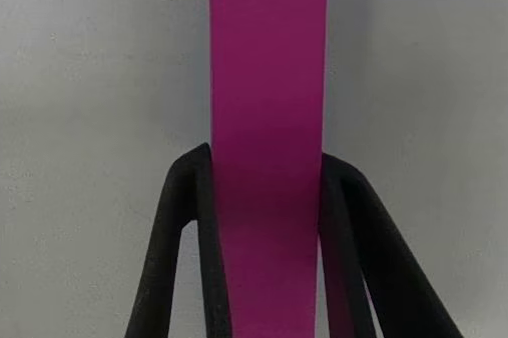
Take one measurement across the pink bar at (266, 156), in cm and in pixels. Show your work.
Actual size ≈ 1.8 cm
Opposite edges: (212, 156), (321, 156)
Size in the image = 321 − 212 = 109 px
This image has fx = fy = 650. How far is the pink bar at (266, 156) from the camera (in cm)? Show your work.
Depth = focal length × actual size ÷ size in the image = 650 × 1.8 ÷ 109 = 10.7 cm
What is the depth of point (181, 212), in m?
0.111
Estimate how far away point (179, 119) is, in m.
0.132
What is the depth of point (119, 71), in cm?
13.0
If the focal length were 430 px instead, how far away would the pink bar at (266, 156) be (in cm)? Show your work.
Depth = focal length × actual size ÷ size in the image = 430 × 1.8 ÷ 109 = 7.1 cm
